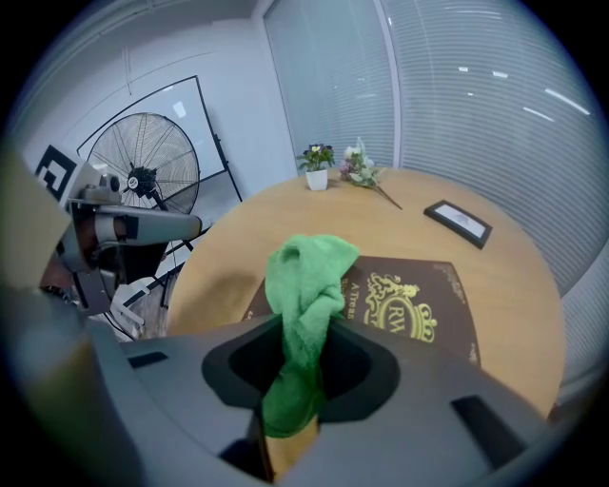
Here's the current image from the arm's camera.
> What is the distance between the camera and the green cloth at (306, 272)? Answer in a sentence.
From where the picture was taken, the green cloth at (306, 272) is about 9.9 centimetres away.
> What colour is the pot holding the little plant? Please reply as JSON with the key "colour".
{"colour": "white"}
> How far is the green cloth at (306, 272) to the spot at (418, 304)? Answer in a sentence.
The spot at (418, 304) lies at a distance from the green cloth at (306, 272) of about 10.9 centimetres.
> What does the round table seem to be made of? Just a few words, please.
Wood, or a wood-look laminate
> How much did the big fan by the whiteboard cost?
I can't tell what the fan cost from a photo.
> Give the depth of the spot at (291, 332) relative to the camera. Answer in a sentence.
Along the camera's viewing axis, the spot at (291, 332) is 9.1 centimetres out.
